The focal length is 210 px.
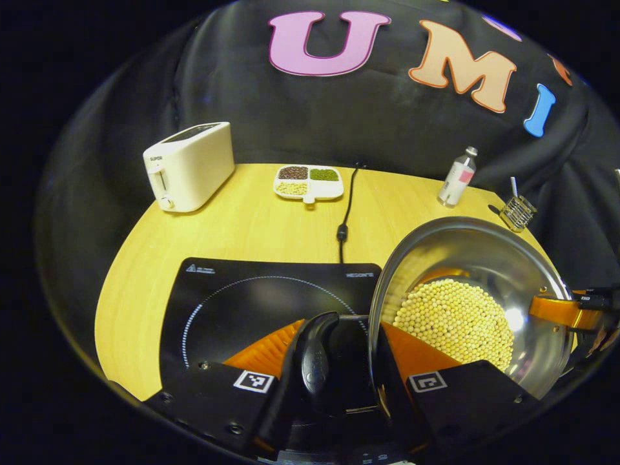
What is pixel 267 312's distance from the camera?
0.630ft

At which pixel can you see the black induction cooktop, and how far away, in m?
[239, 303], 0.198 m

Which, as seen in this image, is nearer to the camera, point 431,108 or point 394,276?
point 394,276

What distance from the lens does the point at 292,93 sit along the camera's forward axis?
43.5 cm

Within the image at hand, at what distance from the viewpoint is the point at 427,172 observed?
0.552m

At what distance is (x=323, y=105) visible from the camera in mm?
456

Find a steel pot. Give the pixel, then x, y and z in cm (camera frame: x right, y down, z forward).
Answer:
[478,252], at (17.8, 2.4, 16.6)

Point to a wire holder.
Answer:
(518,212)

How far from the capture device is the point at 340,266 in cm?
23.9

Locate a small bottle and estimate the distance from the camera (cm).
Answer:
(457, 184), 39.5 cm

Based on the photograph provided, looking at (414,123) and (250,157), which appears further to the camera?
(250,157)

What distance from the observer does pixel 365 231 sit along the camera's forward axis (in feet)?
1.193

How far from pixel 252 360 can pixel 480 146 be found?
76.3 cm

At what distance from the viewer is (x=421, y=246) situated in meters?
0.154

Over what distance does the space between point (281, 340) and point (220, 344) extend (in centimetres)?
10.6

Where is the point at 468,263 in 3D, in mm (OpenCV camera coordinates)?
(173, 39, 176)

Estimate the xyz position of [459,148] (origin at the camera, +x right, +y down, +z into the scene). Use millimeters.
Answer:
(442, -302, 458)

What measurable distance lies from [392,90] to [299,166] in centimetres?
34.5

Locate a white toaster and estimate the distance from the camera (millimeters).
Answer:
[190,165], 316 millimeters

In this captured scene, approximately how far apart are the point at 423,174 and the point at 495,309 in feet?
1.773

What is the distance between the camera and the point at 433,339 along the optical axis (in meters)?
0.137

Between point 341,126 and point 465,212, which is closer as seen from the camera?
point 465,212
